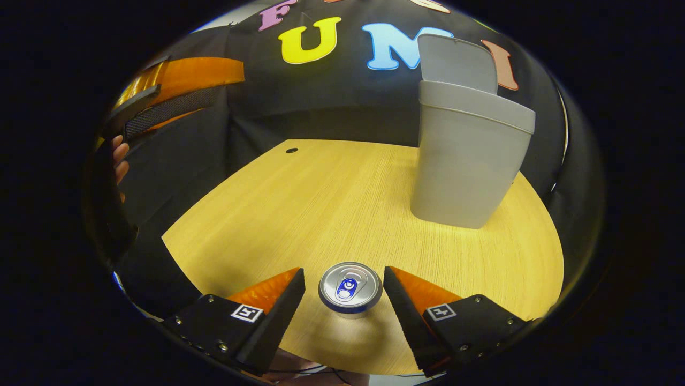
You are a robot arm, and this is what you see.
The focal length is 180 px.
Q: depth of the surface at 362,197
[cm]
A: Roughly 38.3 centimeters
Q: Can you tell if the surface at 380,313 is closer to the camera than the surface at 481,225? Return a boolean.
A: True
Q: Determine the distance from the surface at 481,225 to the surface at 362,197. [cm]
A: Roughly 27.8 centimeters
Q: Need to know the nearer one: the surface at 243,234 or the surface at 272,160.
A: The surface at 243,234
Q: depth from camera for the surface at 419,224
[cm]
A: Roughly 30.7 centimeters
